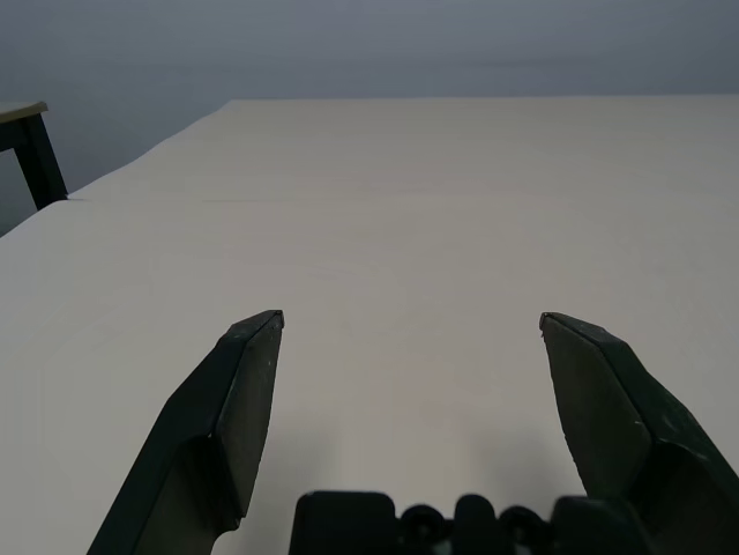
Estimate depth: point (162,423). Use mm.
approximately 71 mm
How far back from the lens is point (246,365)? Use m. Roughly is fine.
approximately 0.09 m
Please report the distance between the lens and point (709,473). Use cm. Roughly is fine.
approximately 7 cm
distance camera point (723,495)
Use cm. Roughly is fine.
approximately 6 cm
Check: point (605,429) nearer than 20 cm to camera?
yes
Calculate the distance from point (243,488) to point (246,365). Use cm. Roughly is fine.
approximately 2 cm
